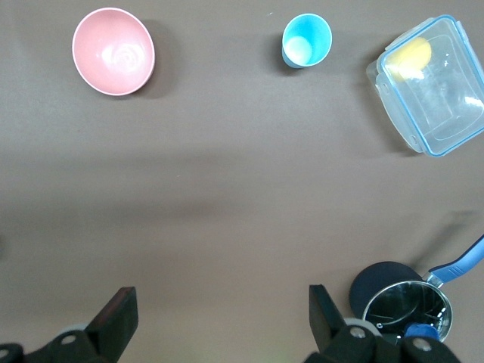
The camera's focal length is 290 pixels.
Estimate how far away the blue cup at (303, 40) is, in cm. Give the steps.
Actual size ≈ 8.3 cm
Endpoints: (282, 40), (331, 40)
Apparent size = 331 - 282 = 49 px
Distance = focal length · actual size / apparent size = 290 · 8.3 / 49 = 49.1 cm
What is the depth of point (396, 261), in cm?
61.5
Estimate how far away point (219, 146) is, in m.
0.56
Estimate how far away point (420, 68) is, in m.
0.48
